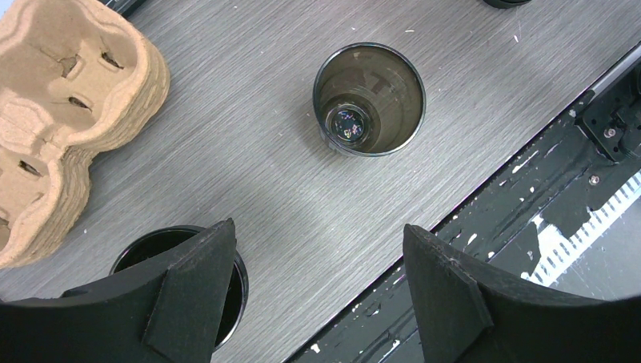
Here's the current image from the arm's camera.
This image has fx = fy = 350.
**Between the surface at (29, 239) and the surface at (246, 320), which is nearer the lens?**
the surface at (29, 239)

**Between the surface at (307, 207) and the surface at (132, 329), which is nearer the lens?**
the surface at (132, 329)

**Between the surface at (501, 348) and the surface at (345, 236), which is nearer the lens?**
the surface at (501, 348)

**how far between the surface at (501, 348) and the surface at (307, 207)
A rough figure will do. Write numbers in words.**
twenty-eight centimetres

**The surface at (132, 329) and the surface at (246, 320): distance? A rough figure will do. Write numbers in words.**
twenty-eight centimetres

